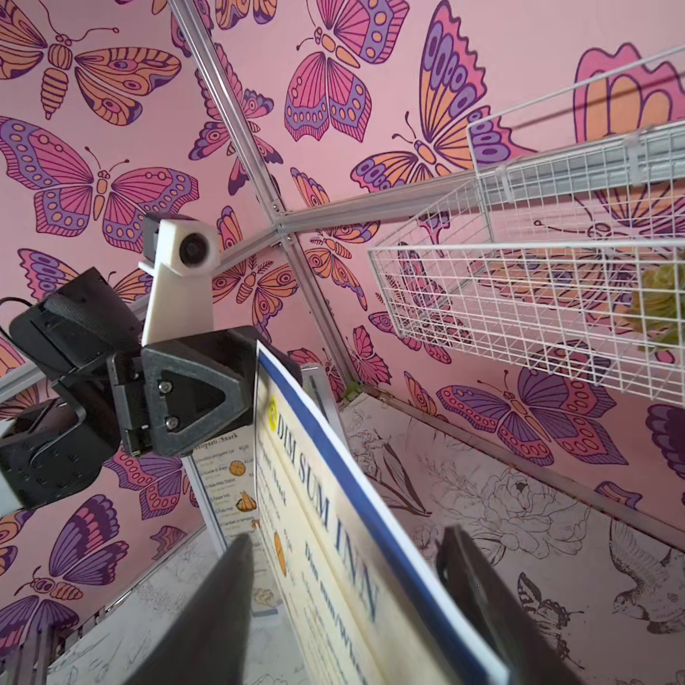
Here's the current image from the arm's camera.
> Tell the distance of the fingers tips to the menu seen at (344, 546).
The menu seen at (344, 546) is 1.9 cm away.
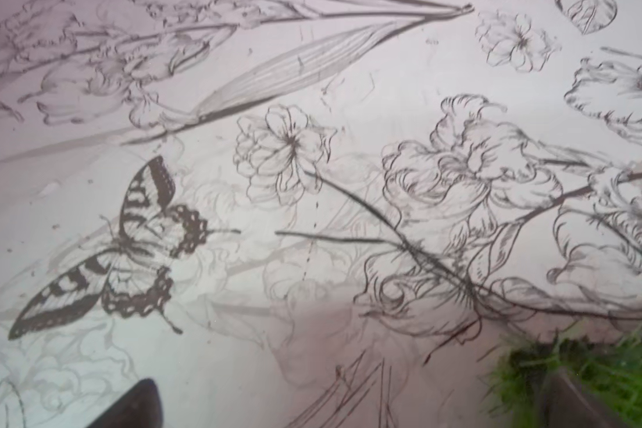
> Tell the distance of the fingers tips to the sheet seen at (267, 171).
The sheet seen at (267, 171) is 12.9 cm away.
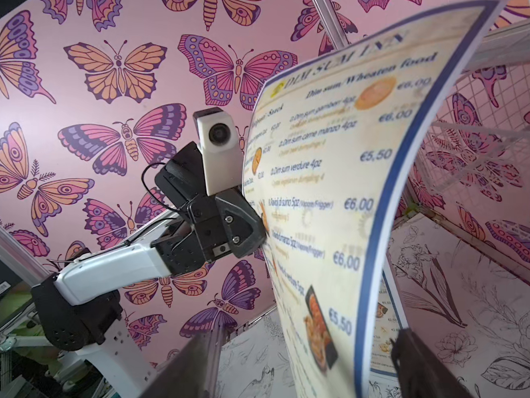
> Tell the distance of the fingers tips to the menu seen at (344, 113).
The menu seen at (344, 113) is 8.1 cm away.
